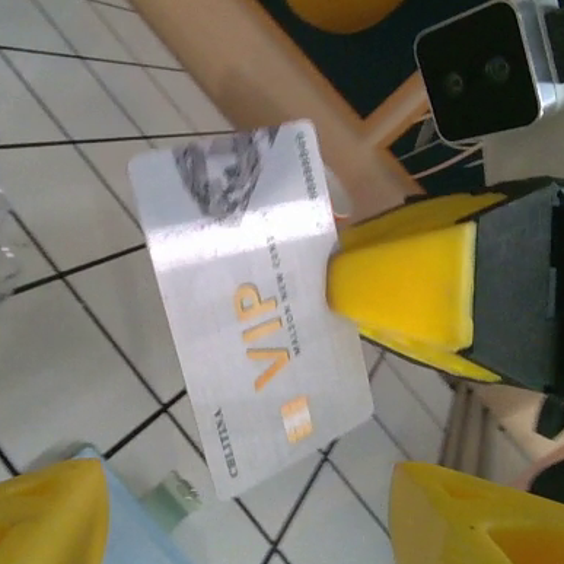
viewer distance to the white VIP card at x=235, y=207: 5.5 in
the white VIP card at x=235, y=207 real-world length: 3.3 in
